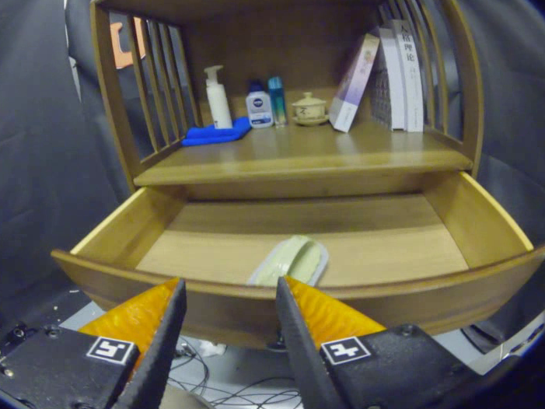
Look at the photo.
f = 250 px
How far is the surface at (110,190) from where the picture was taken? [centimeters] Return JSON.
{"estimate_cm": 102.2}
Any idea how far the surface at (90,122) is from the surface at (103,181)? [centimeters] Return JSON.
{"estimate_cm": 33.2}
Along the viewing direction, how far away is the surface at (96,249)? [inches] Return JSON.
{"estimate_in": 9.8}
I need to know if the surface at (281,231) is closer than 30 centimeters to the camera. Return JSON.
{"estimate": false}
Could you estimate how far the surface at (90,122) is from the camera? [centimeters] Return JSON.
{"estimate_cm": 85.4}
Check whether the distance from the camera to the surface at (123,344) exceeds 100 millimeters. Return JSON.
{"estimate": false}
